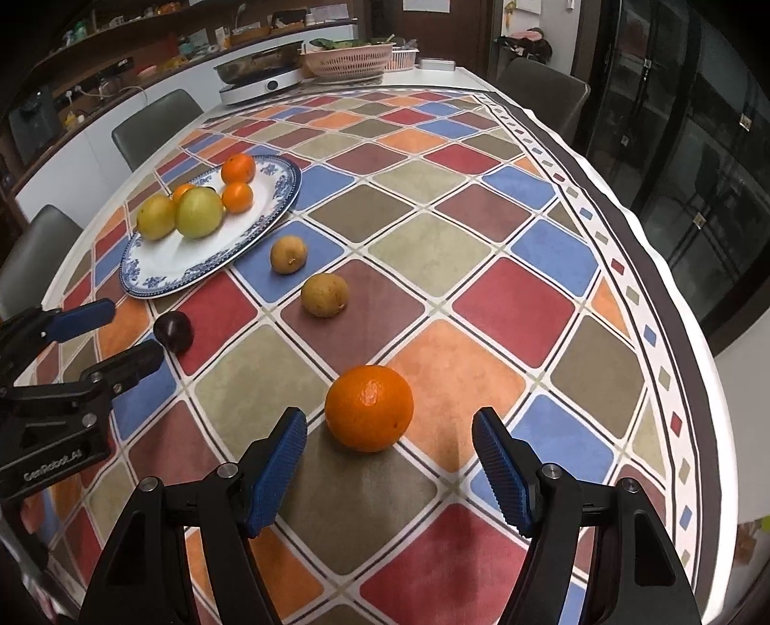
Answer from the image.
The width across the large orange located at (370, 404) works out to four centimetres.
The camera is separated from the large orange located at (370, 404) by twelve centimetres.
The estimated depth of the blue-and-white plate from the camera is twenty-one centimetres.
